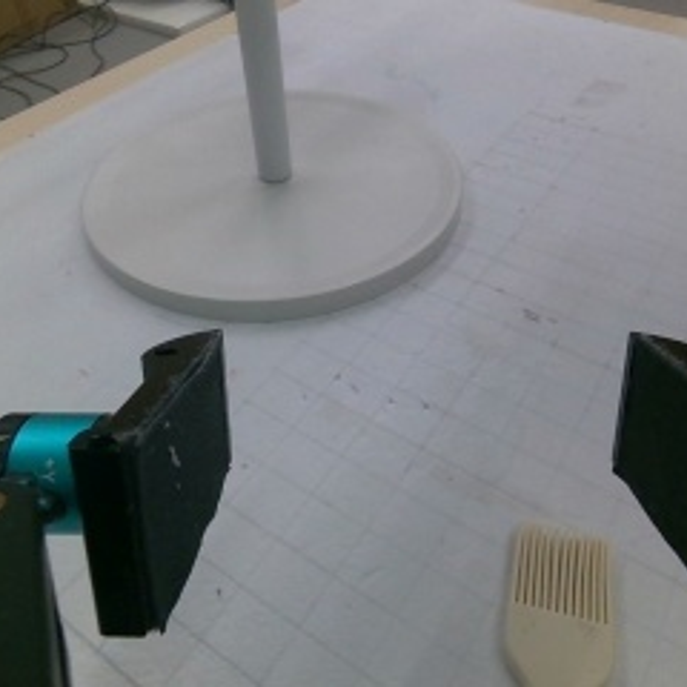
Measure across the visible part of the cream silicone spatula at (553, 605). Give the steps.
Real span ≈ 3.2 cm
Endpoints: (508, 605), (611, 605)
Apparent span = 611 - 508 = 103 px
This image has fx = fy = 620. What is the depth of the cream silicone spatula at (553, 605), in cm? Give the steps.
Distance = focal length × real span / apparent span = 620 × 3.2 / 103 = 19.3 cm
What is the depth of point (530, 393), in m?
0.256
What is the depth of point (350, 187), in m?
0.341
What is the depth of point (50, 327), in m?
0.283
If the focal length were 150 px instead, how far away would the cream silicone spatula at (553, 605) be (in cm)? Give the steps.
Distance = focal length × real span / apparent span = 150 × 3.2 / 103 = 4.7 cm
